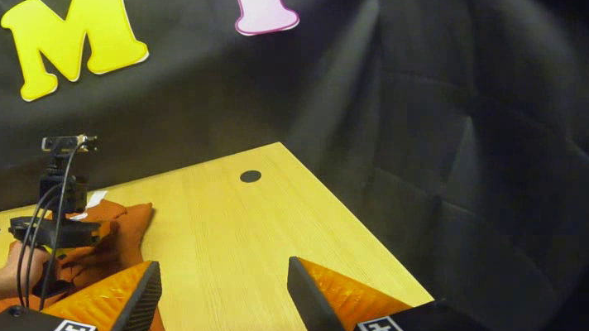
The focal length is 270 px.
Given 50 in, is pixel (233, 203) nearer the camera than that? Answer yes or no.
yes
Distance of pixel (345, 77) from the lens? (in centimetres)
Approximately 78 cm.
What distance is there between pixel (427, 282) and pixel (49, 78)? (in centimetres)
Somewhere around 133 cm.
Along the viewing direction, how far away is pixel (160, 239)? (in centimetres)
Looks like 47 cm.
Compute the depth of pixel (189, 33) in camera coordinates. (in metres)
About 0.52 m.
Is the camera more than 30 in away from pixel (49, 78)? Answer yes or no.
no
